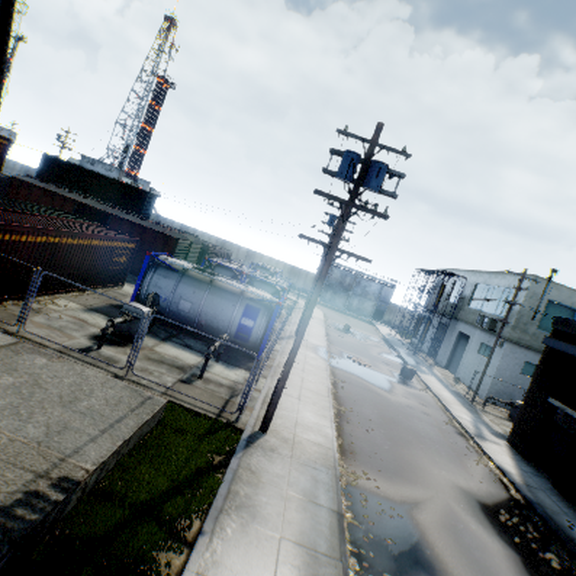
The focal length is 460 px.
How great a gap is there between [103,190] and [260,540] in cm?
4595

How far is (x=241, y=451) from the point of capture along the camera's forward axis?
12589 mm

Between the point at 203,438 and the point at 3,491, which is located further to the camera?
the point at 203,438

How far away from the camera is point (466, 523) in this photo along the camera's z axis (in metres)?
14.0

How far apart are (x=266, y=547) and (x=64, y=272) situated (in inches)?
615

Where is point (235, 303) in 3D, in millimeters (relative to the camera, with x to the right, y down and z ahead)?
(-2504, 725, 22135)

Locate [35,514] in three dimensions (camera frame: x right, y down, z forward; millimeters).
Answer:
(-3773, 3366, 7006)

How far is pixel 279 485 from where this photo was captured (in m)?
11.6

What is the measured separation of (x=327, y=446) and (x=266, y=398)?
3276mm

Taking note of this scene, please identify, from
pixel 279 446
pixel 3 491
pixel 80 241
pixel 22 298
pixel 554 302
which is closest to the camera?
pixel 3 491

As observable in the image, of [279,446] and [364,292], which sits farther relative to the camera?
[364,292]

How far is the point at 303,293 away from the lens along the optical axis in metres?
69.8

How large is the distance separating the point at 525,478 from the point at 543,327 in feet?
57.1

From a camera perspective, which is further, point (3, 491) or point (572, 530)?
point (572, 530)

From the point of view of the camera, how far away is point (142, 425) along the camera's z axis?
36.1ft

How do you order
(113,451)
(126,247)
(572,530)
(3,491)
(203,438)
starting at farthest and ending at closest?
(126,247), (572,530), (203,438), (113,451), (3,491)

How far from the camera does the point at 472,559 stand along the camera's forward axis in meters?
12.1

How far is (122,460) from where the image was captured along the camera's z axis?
10.1m

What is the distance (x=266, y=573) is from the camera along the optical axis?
841cm

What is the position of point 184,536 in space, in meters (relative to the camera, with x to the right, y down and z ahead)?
(-1.90, 4.54, 8.66)

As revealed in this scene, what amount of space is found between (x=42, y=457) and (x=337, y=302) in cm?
6246

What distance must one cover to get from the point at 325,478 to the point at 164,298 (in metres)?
12.5

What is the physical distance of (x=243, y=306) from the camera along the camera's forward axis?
22.1 metres
